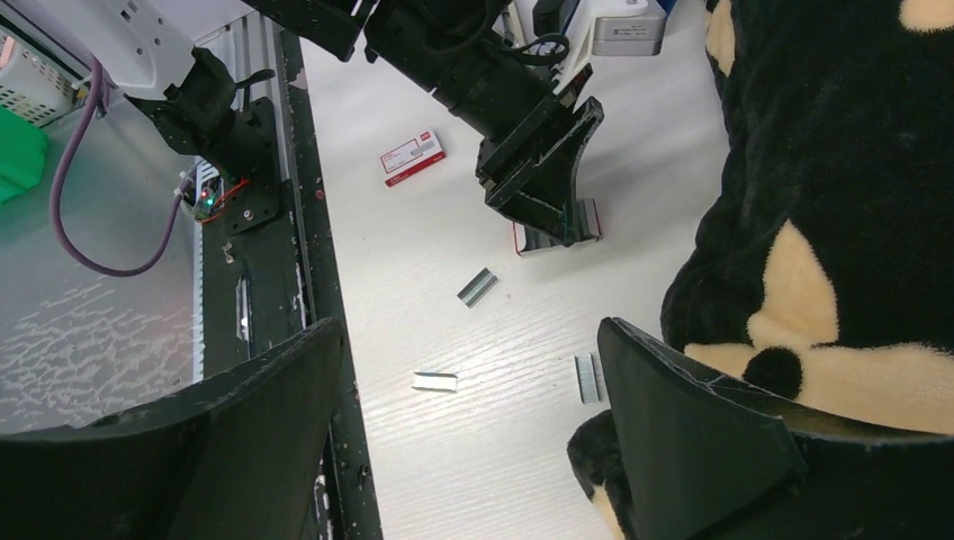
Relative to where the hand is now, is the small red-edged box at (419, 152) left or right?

Left, I think.

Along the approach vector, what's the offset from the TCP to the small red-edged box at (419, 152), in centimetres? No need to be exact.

Around 33 centimetres forward.

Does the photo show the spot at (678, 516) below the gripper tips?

Yes.

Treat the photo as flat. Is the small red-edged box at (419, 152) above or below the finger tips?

In the photo, the small red-edged box at (419, 152) is above the finger tips.

